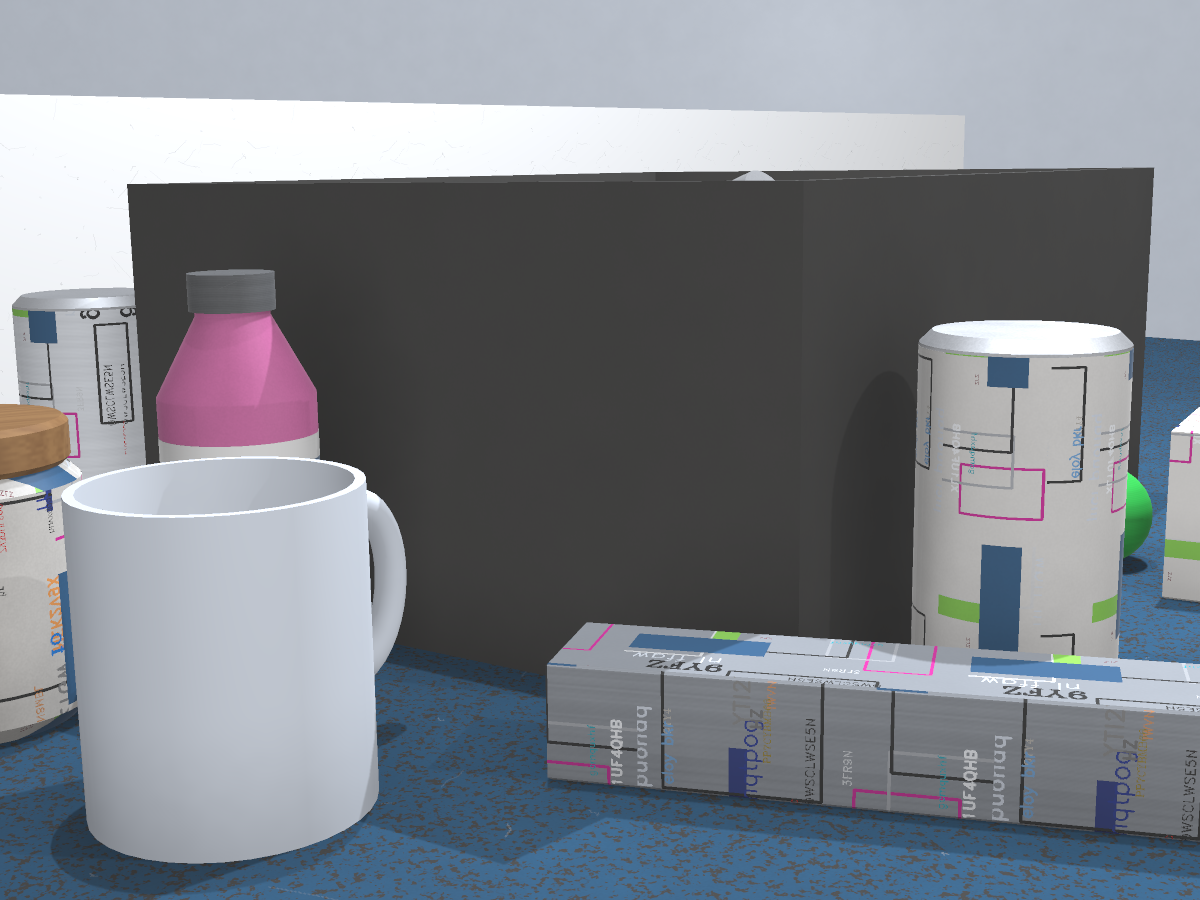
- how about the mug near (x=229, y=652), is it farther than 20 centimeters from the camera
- Yes.
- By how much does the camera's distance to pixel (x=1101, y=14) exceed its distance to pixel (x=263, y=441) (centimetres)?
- by 289.6 centimeters
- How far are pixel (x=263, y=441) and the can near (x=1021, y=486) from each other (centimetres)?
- The distance is about 24.9 centimeters.
